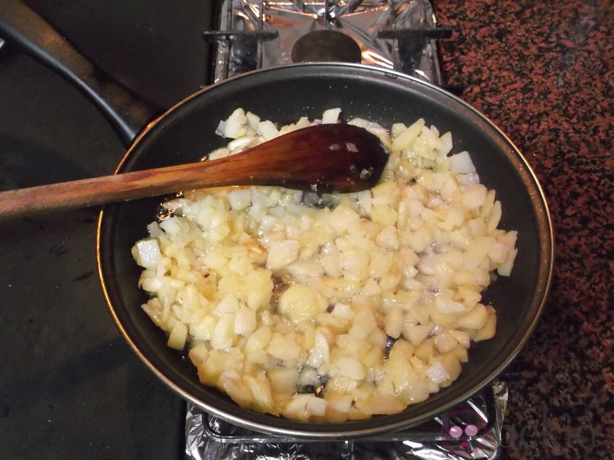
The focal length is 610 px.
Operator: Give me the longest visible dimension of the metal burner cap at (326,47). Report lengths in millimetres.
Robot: 51 millimetres.
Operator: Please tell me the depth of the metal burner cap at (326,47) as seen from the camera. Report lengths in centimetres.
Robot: It's about 45.7 centimetres away.
